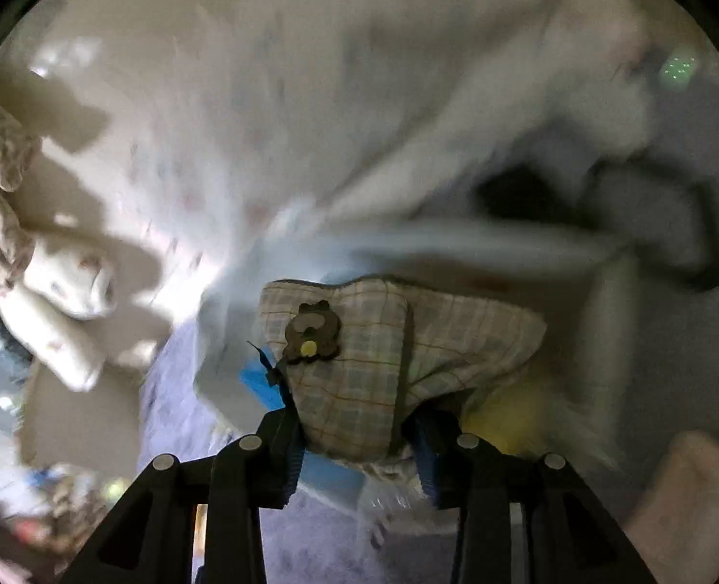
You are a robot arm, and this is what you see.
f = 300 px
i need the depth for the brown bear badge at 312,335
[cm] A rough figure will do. About 10 cm.
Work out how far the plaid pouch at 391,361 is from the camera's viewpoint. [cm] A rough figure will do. About 8 cm.
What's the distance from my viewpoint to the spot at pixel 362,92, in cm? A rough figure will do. About 21 cm.
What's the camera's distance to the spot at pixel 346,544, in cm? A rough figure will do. About 18 cm.
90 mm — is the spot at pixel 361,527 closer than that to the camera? No.
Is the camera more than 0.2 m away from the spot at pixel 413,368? No.
